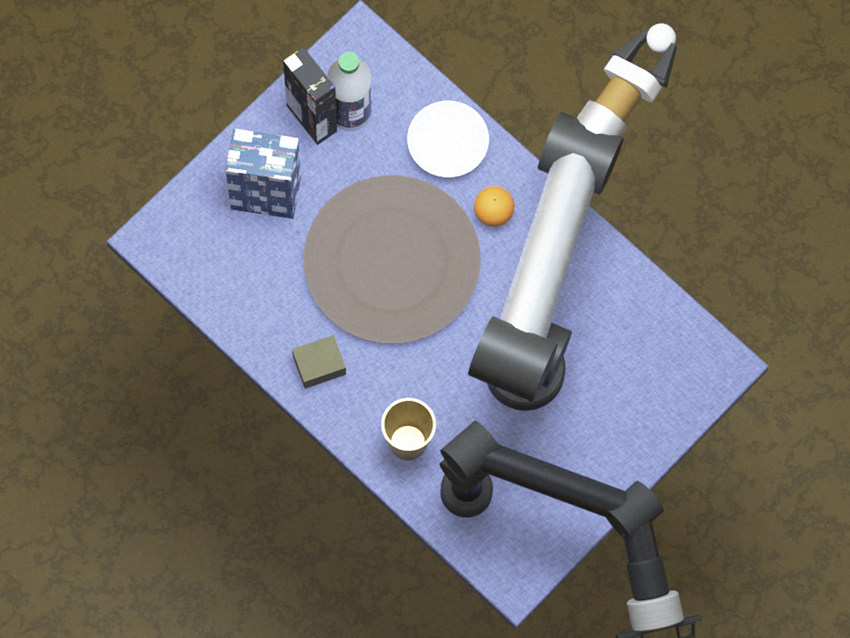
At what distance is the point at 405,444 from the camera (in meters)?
4.646

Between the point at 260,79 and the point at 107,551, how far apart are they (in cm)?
93.0

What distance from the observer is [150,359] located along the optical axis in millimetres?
5617

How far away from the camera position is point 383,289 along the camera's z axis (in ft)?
15.479

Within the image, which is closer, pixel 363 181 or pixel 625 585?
pixel 363 181

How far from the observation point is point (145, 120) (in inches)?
226.55

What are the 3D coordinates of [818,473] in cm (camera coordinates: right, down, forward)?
(70.1, 27.5, 557.1)

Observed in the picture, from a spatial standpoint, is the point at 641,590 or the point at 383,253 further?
the point at 383,253

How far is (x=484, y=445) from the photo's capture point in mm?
4376

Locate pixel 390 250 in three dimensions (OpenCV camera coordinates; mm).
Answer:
(-52, -104, 4737)

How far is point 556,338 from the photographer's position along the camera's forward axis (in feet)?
14.815

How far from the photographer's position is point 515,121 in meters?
5.764

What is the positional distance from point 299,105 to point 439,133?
226mm

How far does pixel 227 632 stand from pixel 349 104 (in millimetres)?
1191

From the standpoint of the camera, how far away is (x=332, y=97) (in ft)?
15.257

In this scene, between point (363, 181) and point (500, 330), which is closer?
point (500, 330)

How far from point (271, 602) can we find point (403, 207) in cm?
101.8
